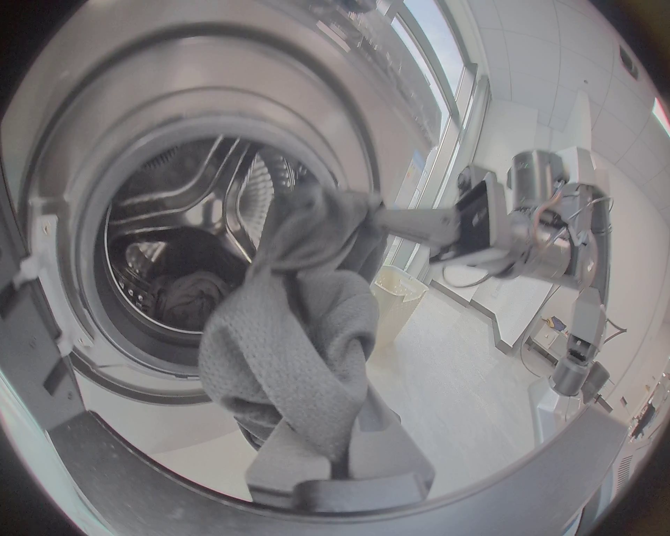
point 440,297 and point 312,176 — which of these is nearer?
point 312,176

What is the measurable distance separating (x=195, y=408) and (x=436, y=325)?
154.8 centimetres

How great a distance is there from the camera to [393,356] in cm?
84.3

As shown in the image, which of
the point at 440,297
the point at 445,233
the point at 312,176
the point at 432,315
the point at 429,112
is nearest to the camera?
the point at 445,233

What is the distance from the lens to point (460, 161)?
1.620m

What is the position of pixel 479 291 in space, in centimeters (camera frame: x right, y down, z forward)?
(197.2, 32.5, 204.0)

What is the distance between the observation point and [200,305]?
0.282 metres

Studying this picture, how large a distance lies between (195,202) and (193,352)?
0.299 m

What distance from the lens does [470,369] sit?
894mm

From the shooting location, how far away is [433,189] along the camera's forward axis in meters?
1.752

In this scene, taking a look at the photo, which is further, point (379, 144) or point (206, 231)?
point (206, 231)

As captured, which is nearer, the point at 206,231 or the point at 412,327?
the point at 206,231

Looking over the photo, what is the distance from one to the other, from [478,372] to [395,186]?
133.0 centimetres

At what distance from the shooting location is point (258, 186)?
421 mm

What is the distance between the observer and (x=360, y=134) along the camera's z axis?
0.604ft

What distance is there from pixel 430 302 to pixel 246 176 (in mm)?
1922

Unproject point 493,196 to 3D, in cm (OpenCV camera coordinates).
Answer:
(10.1, -4.5, 8.7)

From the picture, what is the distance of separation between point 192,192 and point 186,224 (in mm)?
71

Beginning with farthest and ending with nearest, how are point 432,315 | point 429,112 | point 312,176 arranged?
point 432,315 > point 429,112 > point 312,176

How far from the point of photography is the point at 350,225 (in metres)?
0.114

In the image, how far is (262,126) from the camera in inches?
4.73

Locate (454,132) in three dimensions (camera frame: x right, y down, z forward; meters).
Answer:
(1.335, -1.503, 1.479)

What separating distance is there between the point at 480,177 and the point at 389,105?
15.1 cm
